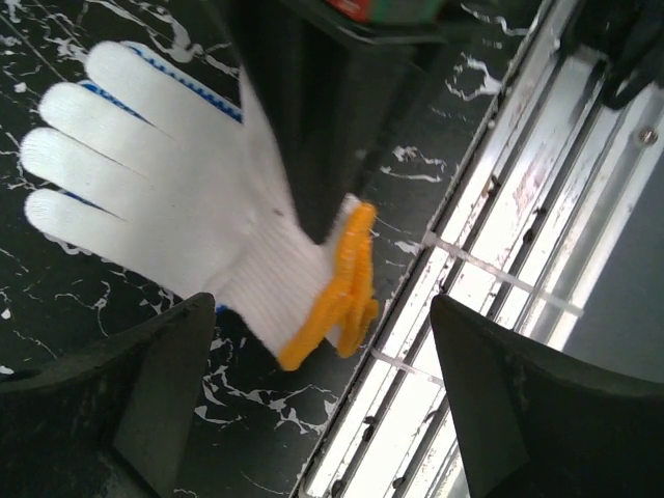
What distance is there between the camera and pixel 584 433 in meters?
0.06

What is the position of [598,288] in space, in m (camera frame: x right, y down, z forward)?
(0.152, 0.020, 0.224)

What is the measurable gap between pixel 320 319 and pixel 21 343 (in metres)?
0.20

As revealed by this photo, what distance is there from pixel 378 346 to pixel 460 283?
2.29 inches

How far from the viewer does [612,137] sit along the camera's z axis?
0.755 feet

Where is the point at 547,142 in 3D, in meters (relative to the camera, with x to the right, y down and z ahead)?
(0.129, -0.063, 0.232)

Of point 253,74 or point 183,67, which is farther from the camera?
point 183,67

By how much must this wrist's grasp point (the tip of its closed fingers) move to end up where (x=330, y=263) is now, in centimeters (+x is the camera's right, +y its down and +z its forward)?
(0.3, -1.5, 0.5)

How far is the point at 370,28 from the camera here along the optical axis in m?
0.09

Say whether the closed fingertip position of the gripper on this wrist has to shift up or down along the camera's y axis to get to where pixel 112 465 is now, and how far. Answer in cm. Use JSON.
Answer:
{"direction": "down", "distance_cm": 2.4}

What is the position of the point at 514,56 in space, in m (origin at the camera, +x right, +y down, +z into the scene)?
(0.111, -0.114, 0.235)

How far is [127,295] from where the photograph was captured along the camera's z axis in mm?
235

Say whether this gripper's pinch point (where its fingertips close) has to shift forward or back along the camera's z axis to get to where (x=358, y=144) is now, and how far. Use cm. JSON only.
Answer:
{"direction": "back", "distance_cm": 2.8}

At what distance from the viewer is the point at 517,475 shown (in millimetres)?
83

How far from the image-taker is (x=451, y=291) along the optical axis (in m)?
0.23

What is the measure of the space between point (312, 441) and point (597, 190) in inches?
8.43

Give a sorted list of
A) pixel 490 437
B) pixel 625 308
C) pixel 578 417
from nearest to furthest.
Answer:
pixel 578 417 → pixel 490 437 → pixel 625 308

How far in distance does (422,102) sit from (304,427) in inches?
7.13

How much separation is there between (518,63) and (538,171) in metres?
0.07

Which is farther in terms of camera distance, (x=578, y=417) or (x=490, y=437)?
(x=490, y=437)

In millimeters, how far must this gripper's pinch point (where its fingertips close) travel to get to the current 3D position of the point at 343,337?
34

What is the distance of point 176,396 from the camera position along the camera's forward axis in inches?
4.49

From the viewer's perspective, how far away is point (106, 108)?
0.791 feet

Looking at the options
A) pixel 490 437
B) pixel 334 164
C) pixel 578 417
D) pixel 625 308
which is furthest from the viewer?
pixel 625 308

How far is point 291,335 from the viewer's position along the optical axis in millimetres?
164

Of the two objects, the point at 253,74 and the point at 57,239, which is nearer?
the point at 253,74

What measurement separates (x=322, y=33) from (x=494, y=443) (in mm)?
111
